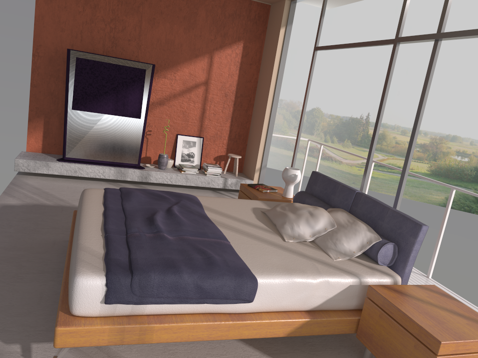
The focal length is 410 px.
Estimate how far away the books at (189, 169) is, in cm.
673.9
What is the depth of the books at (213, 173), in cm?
682.3
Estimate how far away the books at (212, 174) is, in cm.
684.9
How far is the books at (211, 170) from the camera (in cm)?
683.6
